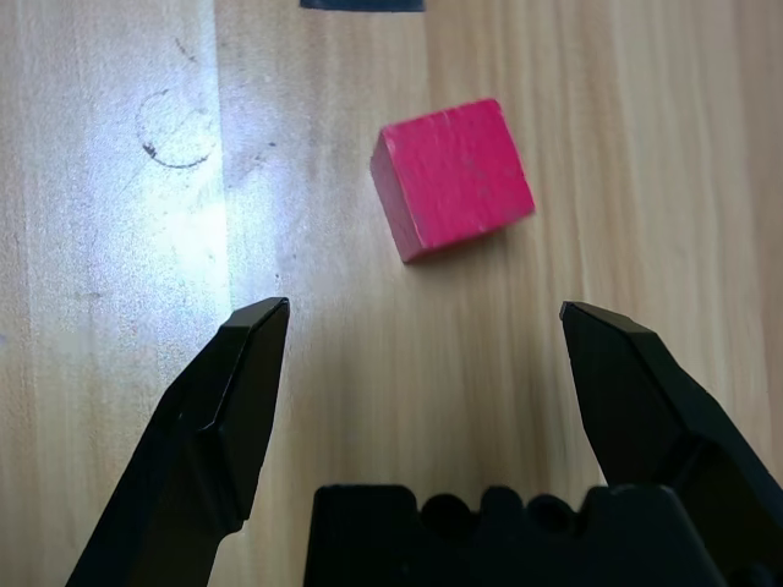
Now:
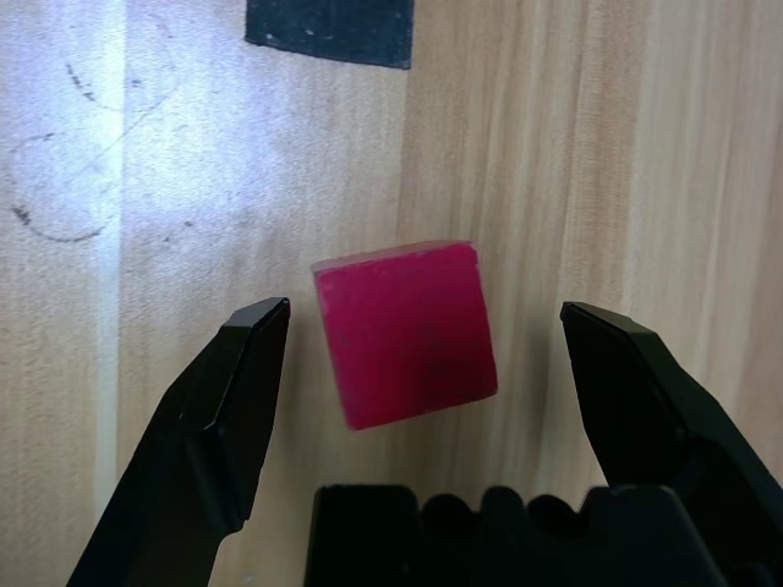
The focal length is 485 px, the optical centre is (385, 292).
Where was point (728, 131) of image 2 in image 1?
[694, 26]
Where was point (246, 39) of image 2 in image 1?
[300, 5]
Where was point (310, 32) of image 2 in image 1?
out of view
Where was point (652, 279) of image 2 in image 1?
[653, 152]
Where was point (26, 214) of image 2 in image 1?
[153, 150]
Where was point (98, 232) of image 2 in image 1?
[205, 158]
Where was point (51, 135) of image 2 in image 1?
[167, 90]
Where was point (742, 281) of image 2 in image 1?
[733, 146]
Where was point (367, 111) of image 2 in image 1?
[397, 46]
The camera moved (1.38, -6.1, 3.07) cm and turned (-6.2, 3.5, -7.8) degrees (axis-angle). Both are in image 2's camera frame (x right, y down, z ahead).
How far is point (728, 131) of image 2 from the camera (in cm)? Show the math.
Match in image 1: (694, 26)
Lens distortion: small
With the camera's turn undone = (694, 26) rotated by (6.2, -3.5, 7.8) degrees = (708, 11)
Parallax in y = 11 - 131 = -120 px
Pixels from centre = 11 - 292 = -281 px
Depth = (focal length * move down - pixels from centre * move ahead) / parallax = (485 * (-6.1) - (-281) * 3.07) / (-120) = (-2958.5 - (-862.67)) / (-120) = -2095.83 / (-120) = 17.5 cm
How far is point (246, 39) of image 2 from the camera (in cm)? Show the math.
Match in image 1: (300, 5)
Lens distortion: small
With the camera's turn undone = (300, 5) rotated by (6.2, -3.5, 7.8) degrees = (309, -87)
Parallax in y = -87 - 39 = -126 px
Pixels from centre = -87 - 292 = -379 px
Depth = (focal length * move down - pixels from centre * move ahead) / parallax = (485 * (-6.1) - (-379) * 3.07) / (-126) = (-2958.5 - (-1163.53)) / (-126) = -1794.97 / (-126) = 14.2 cm
